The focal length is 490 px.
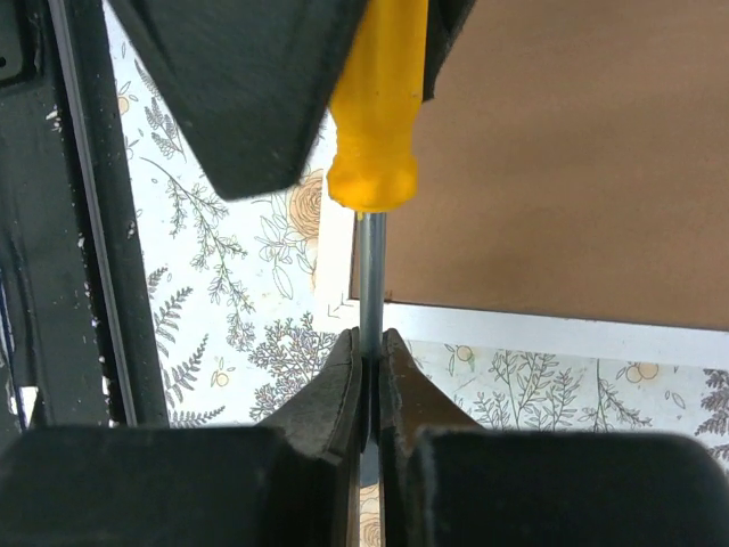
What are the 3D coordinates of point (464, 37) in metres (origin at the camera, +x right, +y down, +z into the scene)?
(0.049, -0.117, 0.244)

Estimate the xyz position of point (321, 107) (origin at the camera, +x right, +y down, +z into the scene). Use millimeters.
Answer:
(-5, -19, 56)

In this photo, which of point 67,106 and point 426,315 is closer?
point 426,315

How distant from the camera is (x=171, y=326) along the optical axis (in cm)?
29.3

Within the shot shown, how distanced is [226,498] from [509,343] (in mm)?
222

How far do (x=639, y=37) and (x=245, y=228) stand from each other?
0.223m

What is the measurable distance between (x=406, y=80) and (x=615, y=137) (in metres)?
0.195

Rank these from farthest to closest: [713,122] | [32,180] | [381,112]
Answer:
[32,180]
[713,122]
[381,112]

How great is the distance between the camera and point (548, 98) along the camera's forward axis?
0.778 feet

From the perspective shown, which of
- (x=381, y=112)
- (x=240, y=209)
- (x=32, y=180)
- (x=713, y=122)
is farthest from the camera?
(x=32, y=180)

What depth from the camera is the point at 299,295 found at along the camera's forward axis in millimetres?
279

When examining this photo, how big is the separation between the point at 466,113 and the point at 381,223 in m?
0.167

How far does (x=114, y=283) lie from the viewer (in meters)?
0.301

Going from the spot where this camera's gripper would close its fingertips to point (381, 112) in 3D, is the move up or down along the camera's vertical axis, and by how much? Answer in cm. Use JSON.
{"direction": "up", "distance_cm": 4.5}

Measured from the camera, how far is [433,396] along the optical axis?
0.300 ft

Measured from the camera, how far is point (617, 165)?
0.761 feet

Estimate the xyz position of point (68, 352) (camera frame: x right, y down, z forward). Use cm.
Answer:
(-18.2, 4.9, 30.3)

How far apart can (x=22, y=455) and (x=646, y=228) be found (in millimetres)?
254

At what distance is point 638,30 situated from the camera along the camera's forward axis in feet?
0.755

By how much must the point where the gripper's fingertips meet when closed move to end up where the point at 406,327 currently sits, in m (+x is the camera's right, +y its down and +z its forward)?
(0.019, 0.007, 0.096)

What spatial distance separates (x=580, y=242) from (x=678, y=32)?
0.107 metres

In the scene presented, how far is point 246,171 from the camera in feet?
0.206

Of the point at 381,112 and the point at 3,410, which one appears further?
the point at 3,410

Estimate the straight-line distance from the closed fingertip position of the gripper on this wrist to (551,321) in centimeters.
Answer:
12.3

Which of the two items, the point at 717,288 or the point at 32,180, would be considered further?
the point at 32,180

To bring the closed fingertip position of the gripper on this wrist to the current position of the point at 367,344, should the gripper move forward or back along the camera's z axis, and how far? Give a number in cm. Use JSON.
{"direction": "back", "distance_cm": 3.0}

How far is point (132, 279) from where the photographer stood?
0.978ft
